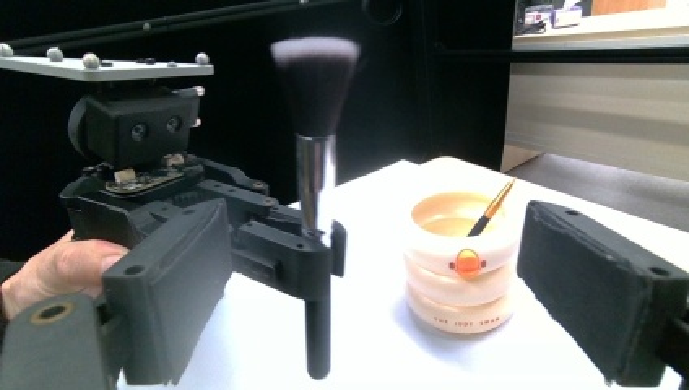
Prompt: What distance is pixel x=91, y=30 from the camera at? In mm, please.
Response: roughly 953mm

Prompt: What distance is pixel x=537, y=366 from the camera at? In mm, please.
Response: roughly 268mm

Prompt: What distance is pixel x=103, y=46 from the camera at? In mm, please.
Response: roughly 974mm

